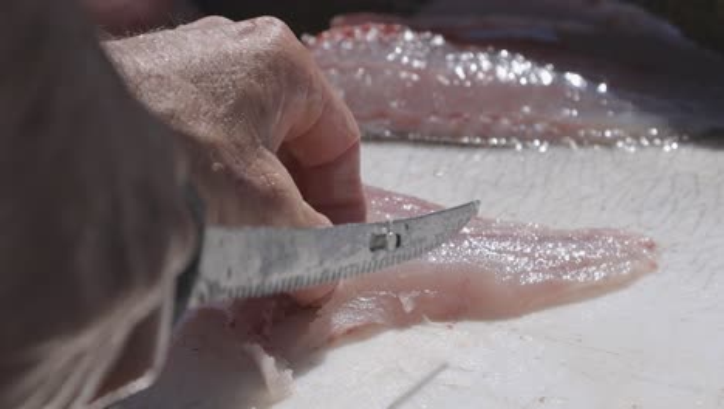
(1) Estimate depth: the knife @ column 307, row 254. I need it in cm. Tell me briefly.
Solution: 68.4 centimetres, roughly.
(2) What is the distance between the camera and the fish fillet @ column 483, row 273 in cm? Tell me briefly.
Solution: About 89.7 centimetres from the camera.
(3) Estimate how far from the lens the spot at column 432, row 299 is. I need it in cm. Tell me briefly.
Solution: About 88.7 centimetres from the camera.
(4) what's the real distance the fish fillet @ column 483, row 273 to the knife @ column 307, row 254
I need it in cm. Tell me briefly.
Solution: I get 22.5 centimetres.
